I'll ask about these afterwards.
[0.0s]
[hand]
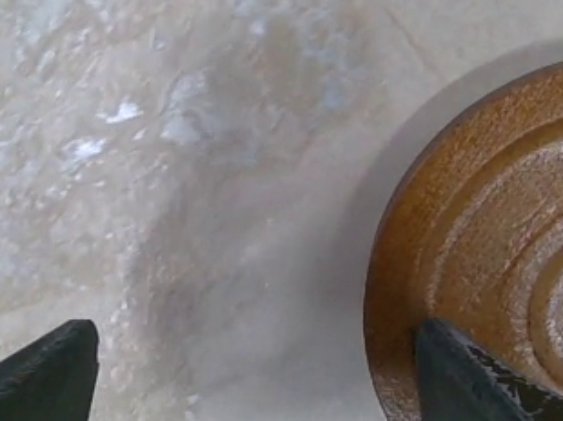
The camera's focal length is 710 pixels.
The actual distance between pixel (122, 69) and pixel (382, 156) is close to 6.0 centimeters.
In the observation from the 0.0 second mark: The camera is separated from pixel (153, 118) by 15.8 centimeters.
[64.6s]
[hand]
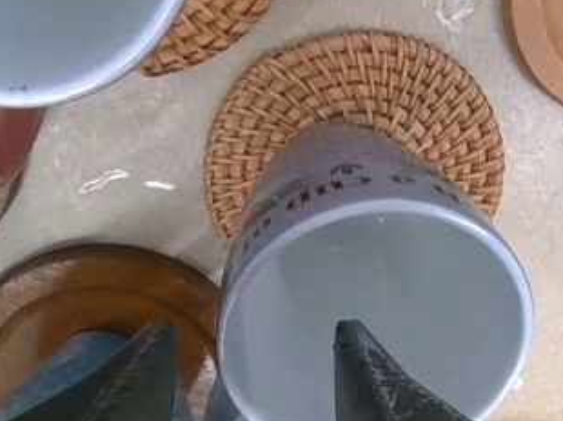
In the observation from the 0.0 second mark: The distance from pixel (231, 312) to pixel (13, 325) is 5.6 centimeters.
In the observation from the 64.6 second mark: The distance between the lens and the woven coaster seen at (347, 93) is 22.3 centimeters.
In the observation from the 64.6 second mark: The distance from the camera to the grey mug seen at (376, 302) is 20.0 centimeters.
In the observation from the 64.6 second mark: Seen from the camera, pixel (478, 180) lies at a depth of 23.6 centimeters.
